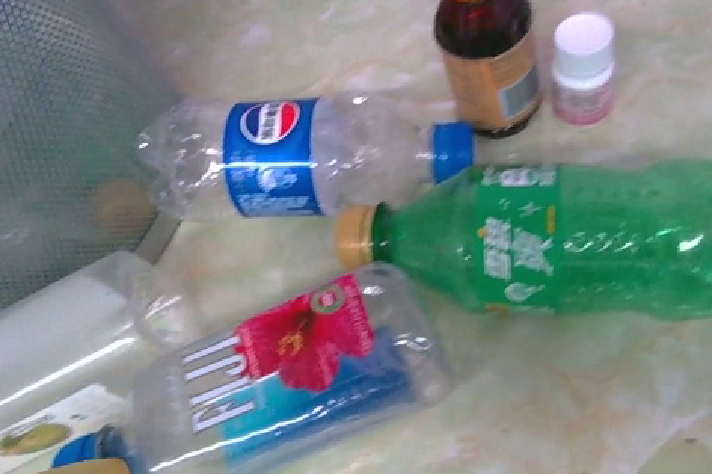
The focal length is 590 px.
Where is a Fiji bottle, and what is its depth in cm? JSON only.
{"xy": [290, 381], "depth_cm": 21.4}
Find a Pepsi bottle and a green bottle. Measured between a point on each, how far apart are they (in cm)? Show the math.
Pepsi bottle: pixel (290, 159), depth ≈ 26.1 cm
Green bottle: pixel (576, 237), depth ≈ 20.7 cm
Offset across the image ≈ 11.8 cm
Depth offset = 26.1 - 20.7 = 5.4 cm
Total distance = sqrt(offset across the image^2 + depth offset^2) = sqrt(11.8^2 + 5.4^2) = 13.0 cm
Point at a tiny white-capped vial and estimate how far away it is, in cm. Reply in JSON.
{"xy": [584, 68], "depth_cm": 26.0}
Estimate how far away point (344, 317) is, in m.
0.222
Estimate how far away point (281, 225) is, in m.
0.311
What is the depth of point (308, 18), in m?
0.382
